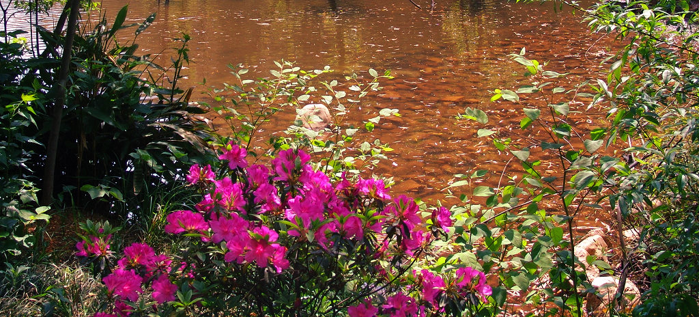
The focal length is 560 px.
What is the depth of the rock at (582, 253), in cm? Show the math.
Edge pixels: (579, 242), (599, 275)
Actual span: about 24.8 cm
Span in the image = sqrt((599 - 579)^2 + (275 - 242)^2) = 39 px
Distance from the camera = focal length * actual span / span in the image = 560 * 24.8 / 39 = 356.1 cm
